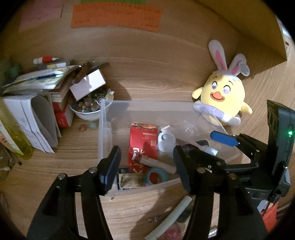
what depth is the white tape roll at pixel <166, 141> at
I need it in centimetres. No need to be exact. Leave out the unit.
23

what depth is the spot at pixel <117, 123> at
I need it in centimetres. No need to be exact. Leave out the unit.
24

what depth is the small box at pixel <88, 83> at
I need it in centimetres. No need to be exact. Leave out the unit.
19

what depth is the red packet at pixel <142, 140> at
I need it in centimetres. No need to be exact. Leave out the unit.
21

what depth is the brown cylinder at pixel <156, 163> at
I need it in centimetres. No need to be exact. Leave out the unit.
19

what depth is the spot at pixel <218, 201> at
I need it in centimetres. No need to be exact. Leave out the unit.
16

Say whether the spot at pixel <144, 121> sits closer to the lens than the spot at pixel <96, 114> does. Write 1 for yes and 0 for no.
0

Give me the depth of the spot at pixel <89, 154>. I need it in centimetres. No need to be exact. Leave out the unit.
19

